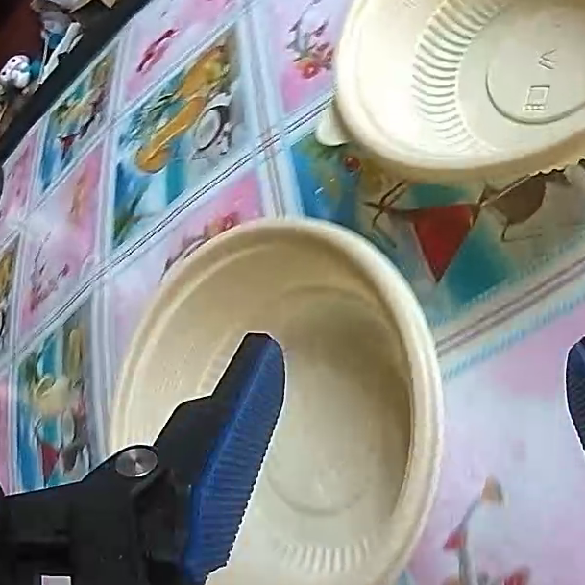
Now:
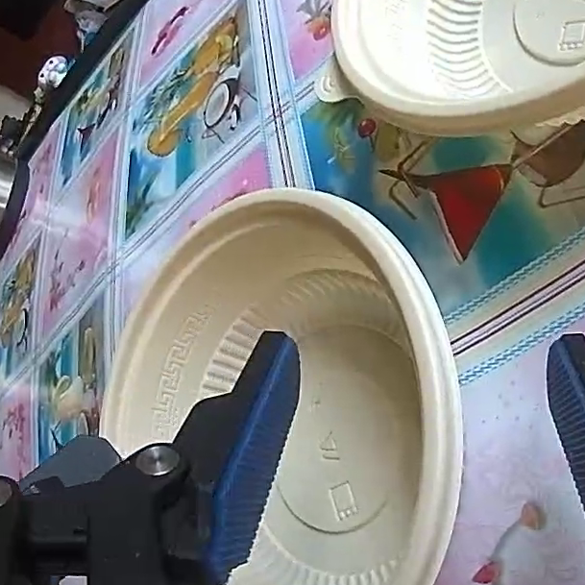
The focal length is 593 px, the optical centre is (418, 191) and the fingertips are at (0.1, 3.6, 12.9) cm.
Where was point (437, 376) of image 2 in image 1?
[426, 384]
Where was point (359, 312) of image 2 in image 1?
[345, 324]
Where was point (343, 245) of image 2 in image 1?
[338, 268]
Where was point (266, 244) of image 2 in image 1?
[266, 264]
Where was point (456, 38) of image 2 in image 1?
[436, 92]
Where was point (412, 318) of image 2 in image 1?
[406, 334]
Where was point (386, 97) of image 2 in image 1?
[380, 146]
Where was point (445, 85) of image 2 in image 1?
[426, 134]
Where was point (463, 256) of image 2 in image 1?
[437, 280]
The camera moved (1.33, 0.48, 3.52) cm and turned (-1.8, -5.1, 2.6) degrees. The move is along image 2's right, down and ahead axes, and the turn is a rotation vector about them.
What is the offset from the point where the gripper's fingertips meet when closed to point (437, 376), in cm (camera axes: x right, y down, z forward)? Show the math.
Same point in image 1: (426, 384)
Lens distortion: small
Without the rotation = (426, 384) rotated by (1.8, 5.1, -2.6) degrees = (487, 363)
Disparity in x = 487 - 437 = 50 px
Pixels from centre = 487 - 418 = 69 px
Depth = (focal length * move right - pixels from centre * move ahead) / disparity = (593 * 1.33 - 69 * 3.52) / 50 = (788.69 - 242.88) / 50 = 545.81 / 50 = 10.9 cm
Right of the camera = (x - centre x) * depth / focal length = (437 - 418) * 10.9 / 593 = 0.3 cm
Down from the camera = (y - centre y) * depth / focal length = (376 - 191) * 10.9 / 593 = 3.4 cm
From the fingertips = (right, down, depth) - fingertips = (0.3, 3.4, 10.9) - (0.1, 3.6, 12.9) = (0.2, -0.2, -2.0) cm
Is that point where the fingertips would close? yes
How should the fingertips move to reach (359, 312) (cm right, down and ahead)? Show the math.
Same point in image 1: (345, 324)
Lens distortion: small
Without the rotation = (345, 324) rotated by (1.8, 5.1, -2.6) degrees = (404, 306)
Disparity in x = 404 - 359 = 45 px
Pixels from centre = 404 - 418 = -14 px
Depth = (focal length * move right - pixels from centre * move ahead) / disparity = (593 * 1.33 - (-14) * 3.52) / 45 = (788.69 - (-49.28)) / 45 = 837.97 / 45 = 18.6 cm
Right of the camera = (x - centre x) * depth / focal length = (359 - 418) * 18.6 / 593 = -1.9 cm
Down from the camera = (y - centre y) * depth / focal length = (312 - 191) * 18.6 / 593 = 3.8 cm
From the fingertips = (right, down, depth) - fingertips = (-1.9, 3.8, 18.6) - (0.1, 3.6, 12.9) = (-2.0, 0.2, 5.7) cm
Is that point where the fingertips would close? no
